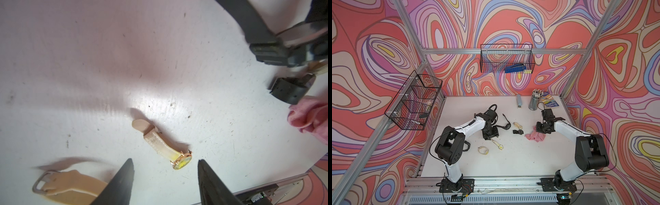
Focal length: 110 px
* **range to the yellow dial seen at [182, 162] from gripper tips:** 3.1 in.
